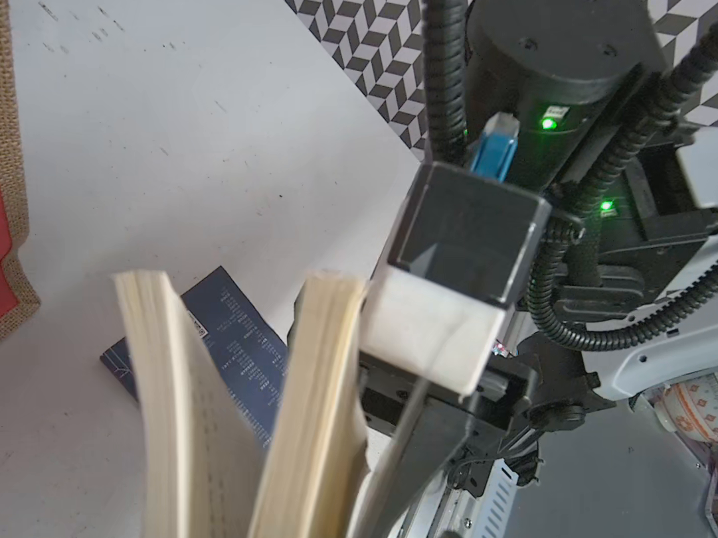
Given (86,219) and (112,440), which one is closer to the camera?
(112,440)

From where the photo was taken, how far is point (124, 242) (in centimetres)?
39.7

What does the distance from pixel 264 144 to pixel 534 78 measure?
0.443 m

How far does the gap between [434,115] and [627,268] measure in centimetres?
12.8

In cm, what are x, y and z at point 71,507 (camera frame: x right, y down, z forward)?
(-20.5, 16.0, 27.1)

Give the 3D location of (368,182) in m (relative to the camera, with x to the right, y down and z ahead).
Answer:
(0.008, -0.107, 0.643)

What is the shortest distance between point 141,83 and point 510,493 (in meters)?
0.608

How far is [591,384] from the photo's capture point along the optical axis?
41.6 cm

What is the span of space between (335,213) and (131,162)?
0.815 ft

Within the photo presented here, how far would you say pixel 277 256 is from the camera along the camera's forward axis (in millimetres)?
494

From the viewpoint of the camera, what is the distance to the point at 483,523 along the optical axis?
0.485 m

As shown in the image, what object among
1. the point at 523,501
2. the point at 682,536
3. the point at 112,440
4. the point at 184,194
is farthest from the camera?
the point at 682,536

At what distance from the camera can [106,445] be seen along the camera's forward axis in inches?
12.00

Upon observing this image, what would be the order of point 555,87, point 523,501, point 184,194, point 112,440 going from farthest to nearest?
1. point 523,501
2. point 184,194
3. point 112,440
4. point 555,87

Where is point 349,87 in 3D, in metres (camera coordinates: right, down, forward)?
(-0.021, -0.258, 0.737)

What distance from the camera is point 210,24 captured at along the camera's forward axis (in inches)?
24.05

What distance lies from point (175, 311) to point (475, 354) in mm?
71

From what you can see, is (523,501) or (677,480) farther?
(677,480)

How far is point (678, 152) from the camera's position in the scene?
248mm

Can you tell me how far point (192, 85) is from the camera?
54.0cm

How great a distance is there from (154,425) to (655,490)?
84.7 centimetres

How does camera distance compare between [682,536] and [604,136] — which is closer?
[604,136]

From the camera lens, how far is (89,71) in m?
0.461
